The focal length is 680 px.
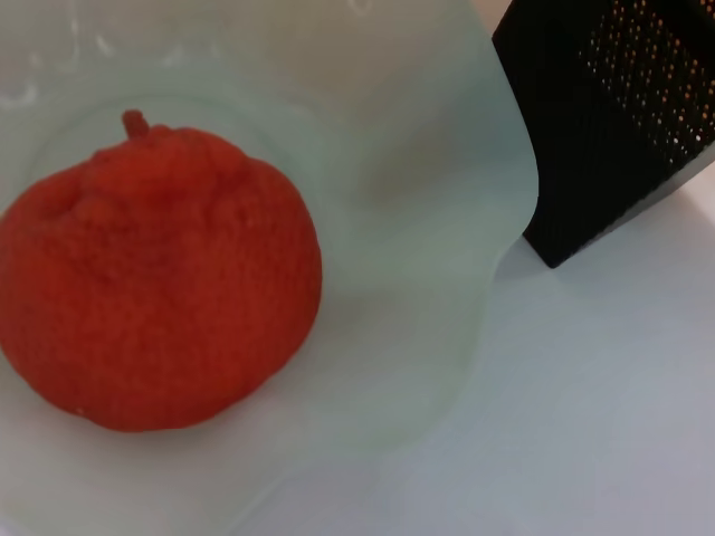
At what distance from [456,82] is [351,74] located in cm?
4.2

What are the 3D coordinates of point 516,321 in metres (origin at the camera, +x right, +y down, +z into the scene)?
(0.059, 0.018, 0.241)

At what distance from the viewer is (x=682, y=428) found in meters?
0.237

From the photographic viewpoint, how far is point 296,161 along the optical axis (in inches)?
9.62

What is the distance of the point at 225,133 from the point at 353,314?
8.3 centimetres

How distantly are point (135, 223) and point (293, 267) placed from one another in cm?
4.1

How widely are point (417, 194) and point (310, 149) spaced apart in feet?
0.152

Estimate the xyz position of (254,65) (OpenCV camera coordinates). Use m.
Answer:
(-0.035, -0.076, 0.253)

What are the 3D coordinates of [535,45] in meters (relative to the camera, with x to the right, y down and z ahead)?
(0.055, -0.068, 0.205)

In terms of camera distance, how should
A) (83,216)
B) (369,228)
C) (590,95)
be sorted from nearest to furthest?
(83,216) → (590,95) → (369,228)

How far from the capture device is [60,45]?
235mm

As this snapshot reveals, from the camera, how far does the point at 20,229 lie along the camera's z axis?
14.9 centimetres

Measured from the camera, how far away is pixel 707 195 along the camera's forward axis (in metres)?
0.281

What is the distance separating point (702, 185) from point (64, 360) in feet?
0.824

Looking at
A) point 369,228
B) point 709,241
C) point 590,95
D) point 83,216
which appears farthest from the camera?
point 709,241

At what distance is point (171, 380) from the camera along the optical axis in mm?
155

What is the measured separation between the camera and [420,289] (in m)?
0.215

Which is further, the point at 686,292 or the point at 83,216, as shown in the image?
the point at 686,292

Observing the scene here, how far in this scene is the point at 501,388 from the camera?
230 millimetres

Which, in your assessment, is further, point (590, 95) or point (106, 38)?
point (106, 38)

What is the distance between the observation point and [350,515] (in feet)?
0.674

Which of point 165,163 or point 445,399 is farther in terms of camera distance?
point 445,399

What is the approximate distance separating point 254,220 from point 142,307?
0.032m
